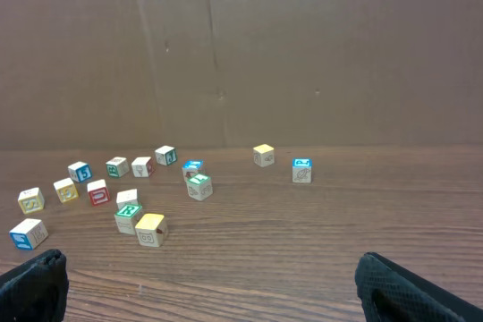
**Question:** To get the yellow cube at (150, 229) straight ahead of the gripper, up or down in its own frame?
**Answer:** down

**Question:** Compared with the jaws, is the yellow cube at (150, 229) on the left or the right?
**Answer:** left

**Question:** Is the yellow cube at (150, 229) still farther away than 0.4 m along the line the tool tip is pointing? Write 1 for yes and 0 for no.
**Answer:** 0

